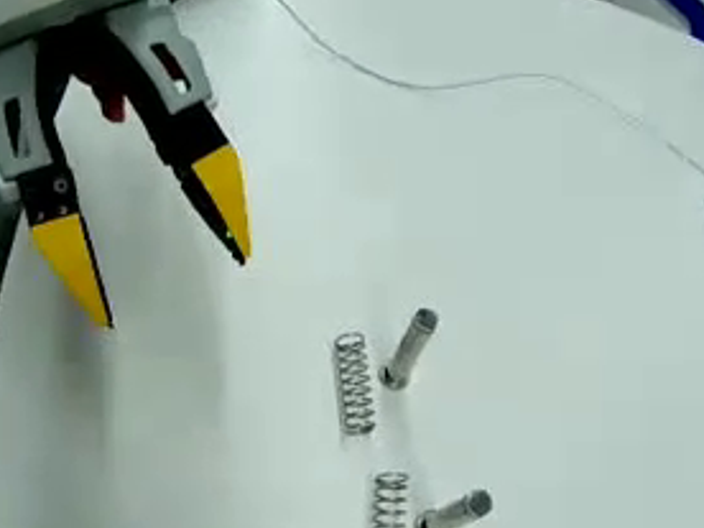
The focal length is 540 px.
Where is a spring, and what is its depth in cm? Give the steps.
Position in the image: (355, 383)
Endpoints: (349, 332), (360, 434)
Span in the image = sqrt((360 - 349)^2 + (434 - 332)^2) = 103 px
Physical span: about 5.5 cm
Distance = focal length * physical span / span in the image = 540 * 5.5 / 103 = 28.8 cm
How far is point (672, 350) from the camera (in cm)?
30.5
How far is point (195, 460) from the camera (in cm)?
25.0
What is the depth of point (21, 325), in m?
0.278
